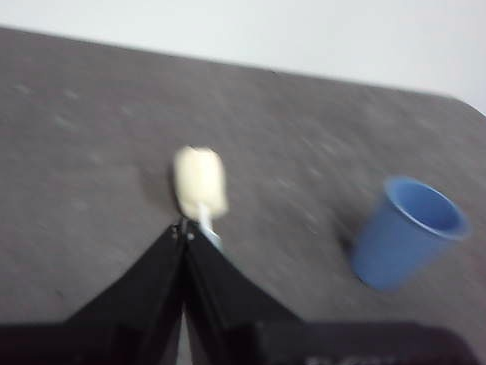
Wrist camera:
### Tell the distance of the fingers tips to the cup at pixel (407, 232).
37.3cm

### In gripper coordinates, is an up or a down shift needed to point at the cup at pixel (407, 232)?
down

